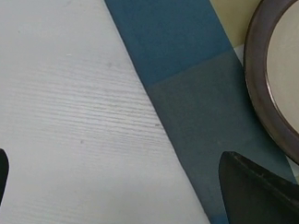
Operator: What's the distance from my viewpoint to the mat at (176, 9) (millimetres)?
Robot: 363 millimetres
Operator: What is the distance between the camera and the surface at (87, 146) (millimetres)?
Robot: 343 millimetres
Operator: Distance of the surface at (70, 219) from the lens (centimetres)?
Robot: 33.3 centimetres
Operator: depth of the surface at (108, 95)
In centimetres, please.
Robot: 35.1 centimetres
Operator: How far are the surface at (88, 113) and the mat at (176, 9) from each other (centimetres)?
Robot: 13.6 centimetres
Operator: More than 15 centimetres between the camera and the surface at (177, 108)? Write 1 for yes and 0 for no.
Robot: 1
